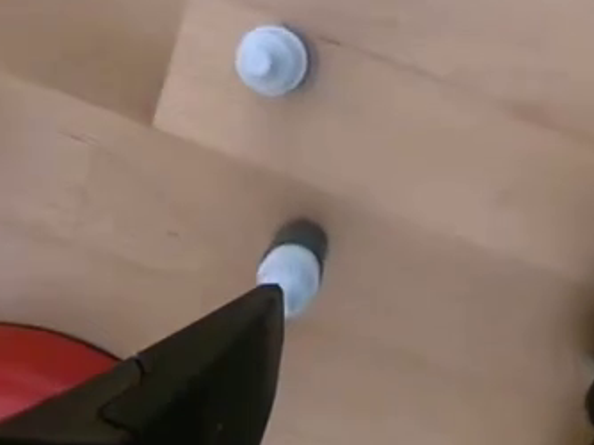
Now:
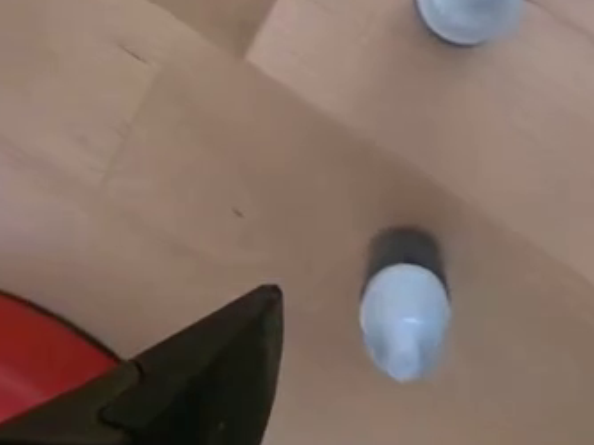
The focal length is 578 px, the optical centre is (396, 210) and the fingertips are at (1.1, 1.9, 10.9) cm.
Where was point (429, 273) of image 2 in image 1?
[303, 248]
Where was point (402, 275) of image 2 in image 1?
[283, 252]
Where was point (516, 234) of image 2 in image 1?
[374, 208]
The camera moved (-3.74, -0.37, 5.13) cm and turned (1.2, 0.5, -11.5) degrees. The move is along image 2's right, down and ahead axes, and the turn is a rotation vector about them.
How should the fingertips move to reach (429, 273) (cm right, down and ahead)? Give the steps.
Same point in image 1: (303, 248)
Lens distortion: small
Corrected for the turn = (303, 248) rotated by (-1.2, -0.5, 11.5) degrees = (291, 240)
Disparity in x = 291 − 429 = -138 px
Pixels from centre = 291 − 396 = -105 px
Depth = (focal length × move right − pixels from centre × move ahead) ÷ disparity = (578 × (-3.74) − (-105) × 5.13) ÷ (-138) = (-2161.72 − (-538.65)) ÷ (-138) = -1623.07 ÷ (-138) = 11.8 cm
Right of the camera = (x − centre x) × depth ÷ focal length = (429 − 396) × 11.8 ÷ 578 = 0.7 cm
Down from the camera = (y − centre y) × depth ÷ focal length = (273 − 210) × 11.8 ÷ 578 = 1.3 cm
Offset = (right, down, depth) − fingertips = (0.7, 1.3, 11.8) − (1.1, 1.9, 10.9) = (-0.4, -0.6, 0.9) cm
Would the fingertips close on that exact spot? maybe
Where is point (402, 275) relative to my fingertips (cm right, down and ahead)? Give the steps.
Same point in image 1: (283, 252)
Lens distortion: small
Corrected for the turn = (283, 252) rotated by (-1.2, -0.5, 11.5) degrees = (270, 240)
Disparity in x = 270 − 402 = -132 px
Pixels from centre = 270 − 396 = -126 px
Depth = (focal length × move right − pixels from centre × move ahead) ÷ disparity = (578 × (-3.74) − (-126) × 5.13) ÷ (-132) = (-2161.72 − (-646.38)) ÷ (-132) = -1515.34 ÷ (-132) = 11.5 cm
Right of the camera = (x − centre x) × depth ÷ focal length = (402 − 396) × 11.5 ÷ 578 = 0.1 cm
Down from the camera = (y − centre y) × depth ÷ focal length = (275 − 210) × 11.5 ÷ 578 = 1.3 cm
Offset = (right, down, depth) − fingertips = (0.1, 1.3, 11.5) − (1.1, 1.9, 10.9) = (-1.0, -0.6, 0.6) cm
Would the fingertips close on that exact spot? maybe
